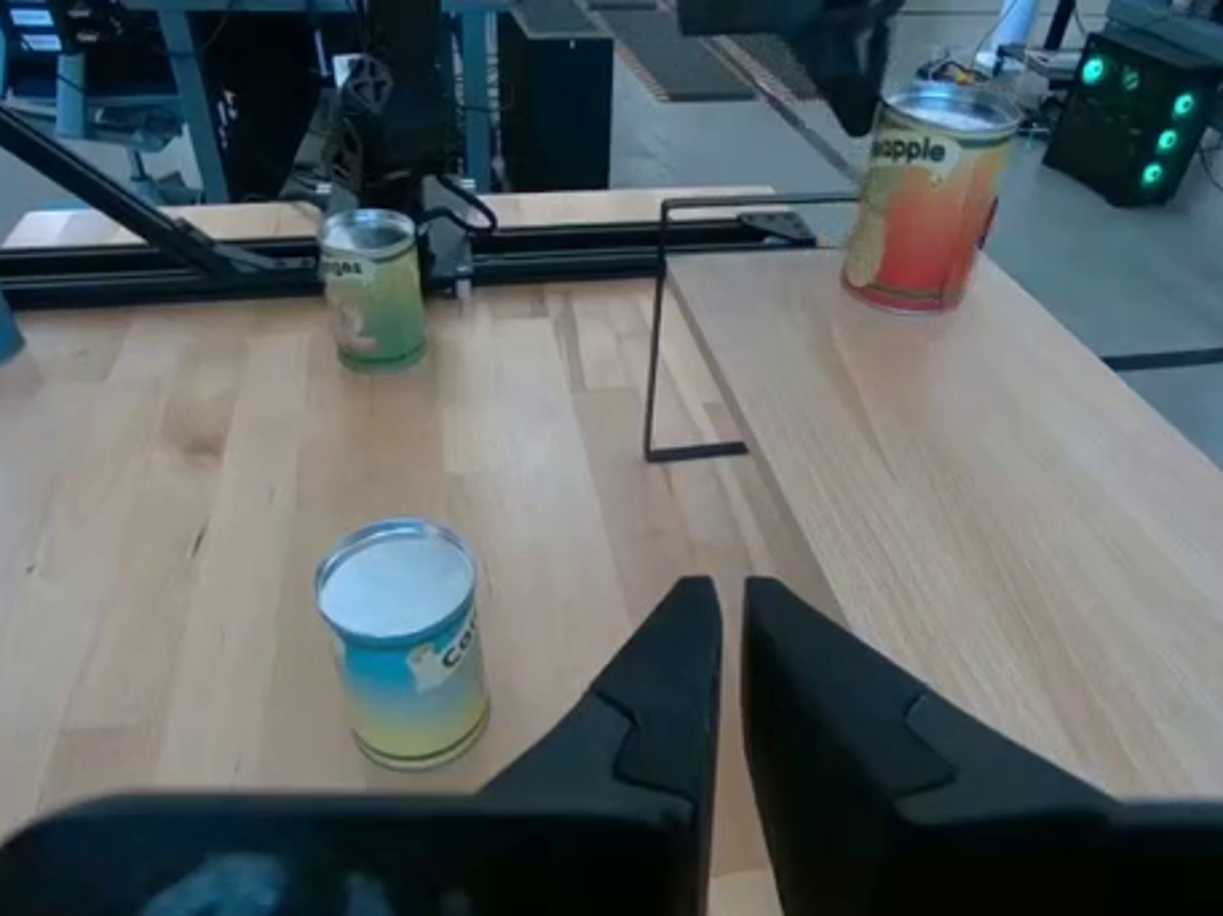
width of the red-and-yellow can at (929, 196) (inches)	3
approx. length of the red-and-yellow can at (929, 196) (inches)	4
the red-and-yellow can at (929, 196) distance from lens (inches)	17
